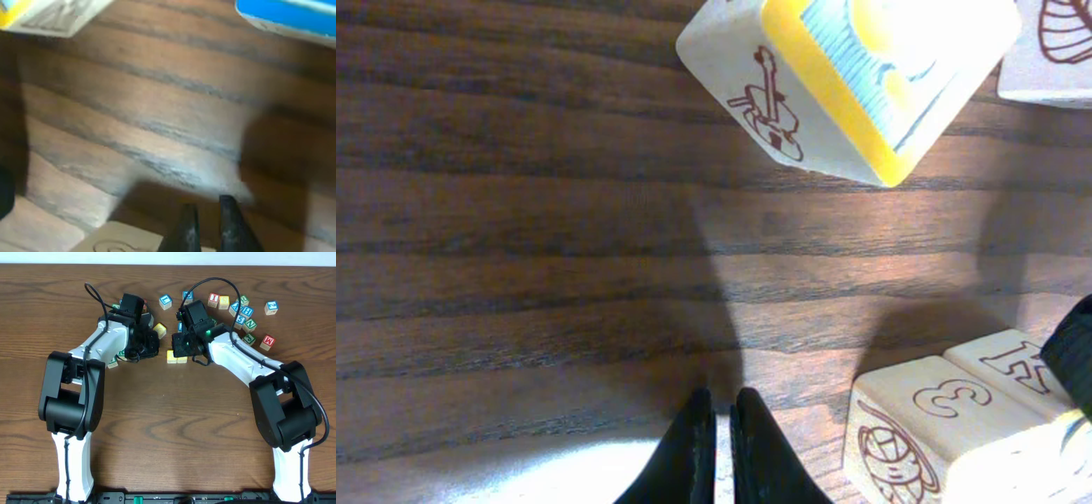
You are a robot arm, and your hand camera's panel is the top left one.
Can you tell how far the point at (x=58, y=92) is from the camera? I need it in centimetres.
Close to 13.5 centimeters.

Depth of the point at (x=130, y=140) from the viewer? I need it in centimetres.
Around 12.9 centimeters.

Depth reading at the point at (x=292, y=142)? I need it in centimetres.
The depth is 11.4 centimeters.

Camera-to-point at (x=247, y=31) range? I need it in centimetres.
Looks like 11.4 centimeters.

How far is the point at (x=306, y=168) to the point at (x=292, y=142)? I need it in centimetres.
About 0.8 centimeters apart.

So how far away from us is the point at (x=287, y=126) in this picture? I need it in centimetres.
11.4 centimeters from the camera.

